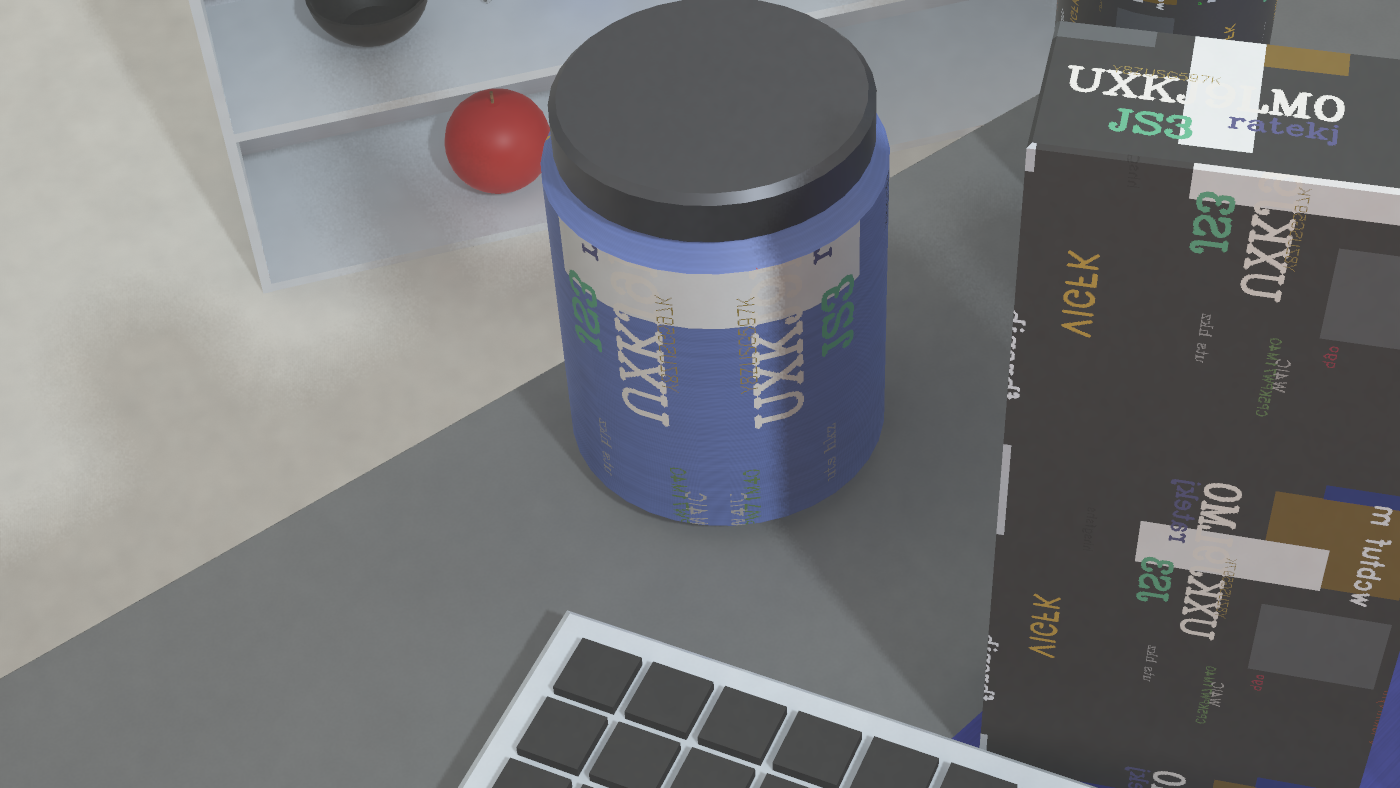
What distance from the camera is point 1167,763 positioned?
51.3 cm

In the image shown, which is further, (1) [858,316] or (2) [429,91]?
(2) [429,91]

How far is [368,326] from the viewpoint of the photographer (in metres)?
1.67

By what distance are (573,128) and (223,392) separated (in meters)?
1.15

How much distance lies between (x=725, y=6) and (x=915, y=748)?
18.8 centimetres

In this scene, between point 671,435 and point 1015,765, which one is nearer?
point 1015,765

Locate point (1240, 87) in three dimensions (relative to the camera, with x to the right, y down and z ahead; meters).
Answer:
(0.098, -0.056, 0.403)

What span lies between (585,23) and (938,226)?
103.8cm

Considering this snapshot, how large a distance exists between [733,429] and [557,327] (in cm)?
111.7

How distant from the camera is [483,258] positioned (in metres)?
1.72

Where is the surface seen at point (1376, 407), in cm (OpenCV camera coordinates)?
(12.7, 0.3, 41.8)

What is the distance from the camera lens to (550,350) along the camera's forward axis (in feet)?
5.40

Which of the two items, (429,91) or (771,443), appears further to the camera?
(429,91)

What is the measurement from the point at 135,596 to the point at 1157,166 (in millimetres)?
1214

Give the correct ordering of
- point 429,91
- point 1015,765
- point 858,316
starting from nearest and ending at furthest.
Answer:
point 1015,765 < point 858,316 < point 429,91

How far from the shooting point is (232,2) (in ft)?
5.60

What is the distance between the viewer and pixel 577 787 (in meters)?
0.52

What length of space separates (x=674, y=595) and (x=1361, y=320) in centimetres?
22.0

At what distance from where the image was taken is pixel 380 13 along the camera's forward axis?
168.1 cm

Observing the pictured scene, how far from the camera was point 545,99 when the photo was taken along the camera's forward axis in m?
1.84

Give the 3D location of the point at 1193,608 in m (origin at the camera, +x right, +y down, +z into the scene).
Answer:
(0.105, 0.045, 0.472)

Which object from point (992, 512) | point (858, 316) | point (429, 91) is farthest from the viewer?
point (429, 91)

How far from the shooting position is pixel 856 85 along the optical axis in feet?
1.74
